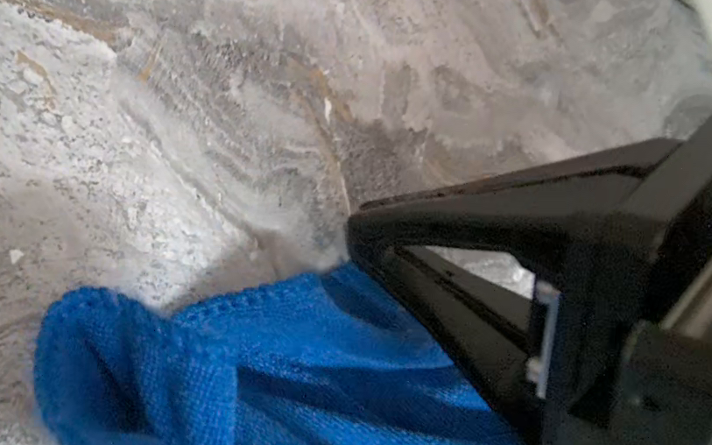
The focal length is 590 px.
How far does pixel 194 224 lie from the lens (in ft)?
0.55

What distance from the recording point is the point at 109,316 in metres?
0.14

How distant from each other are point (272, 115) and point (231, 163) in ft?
0.07

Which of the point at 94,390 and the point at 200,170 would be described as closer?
the point at 94,390

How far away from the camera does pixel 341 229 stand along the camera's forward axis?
0.20 m

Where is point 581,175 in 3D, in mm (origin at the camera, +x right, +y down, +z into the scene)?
(48, -10, 163)

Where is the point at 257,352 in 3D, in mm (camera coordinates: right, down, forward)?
(-29, 35, 170)

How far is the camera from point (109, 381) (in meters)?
0.14

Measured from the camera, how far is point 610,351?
0.460 feet

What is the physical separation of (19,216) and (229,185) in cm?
6.4

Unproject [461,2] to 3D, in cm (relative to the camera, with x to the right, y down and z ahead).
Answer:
(3.4, -7.6, 24.9)

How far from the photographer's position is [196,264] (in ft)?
0.55

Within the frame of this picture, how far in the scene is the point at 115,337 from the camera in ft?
0.47

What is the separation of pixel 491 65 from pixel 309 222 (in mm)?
103

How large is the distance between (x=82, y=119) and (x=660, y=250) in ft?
0.43

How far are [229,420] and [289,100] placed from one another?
96 mm

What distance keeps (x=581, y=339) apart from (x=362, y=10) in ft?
0.41

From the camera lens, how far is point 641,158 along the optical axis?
0.521 ft

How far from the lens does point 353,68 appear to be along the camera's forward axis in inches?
8.37
